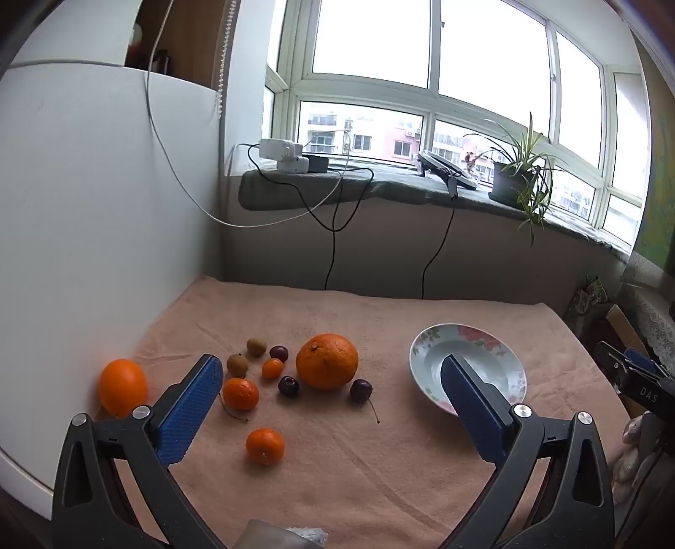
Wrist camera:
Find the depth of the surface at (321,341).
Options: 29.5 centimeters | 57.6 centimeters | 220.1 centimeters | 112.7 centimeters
29.5 centimeters
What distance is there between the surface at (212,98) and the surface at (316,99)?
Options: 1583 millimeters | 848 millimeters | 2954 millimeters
848 millimeters
